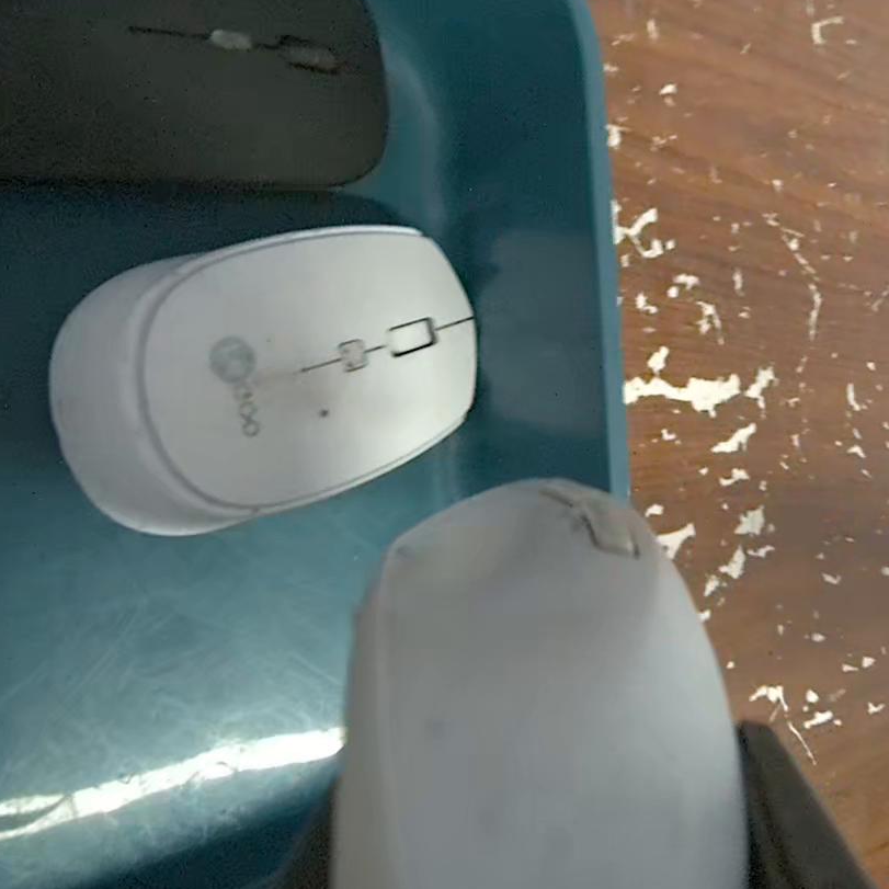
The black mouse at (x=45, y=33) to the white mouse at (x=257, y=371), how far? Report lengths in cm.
That's roughly 7.1 centimeters.
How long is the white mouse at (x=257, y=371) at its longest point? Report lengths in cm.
My estimate is 9.5 centimeters.
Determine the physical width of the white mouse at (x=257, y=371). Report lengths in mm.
Approximately 54 millimeters.
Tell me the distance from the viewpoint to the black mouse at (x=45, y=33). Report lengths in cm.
I'd estimate 13.9 centimeters.
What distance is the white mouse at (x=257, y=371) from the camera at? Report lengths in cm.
Maybe 15.3 centimeters.
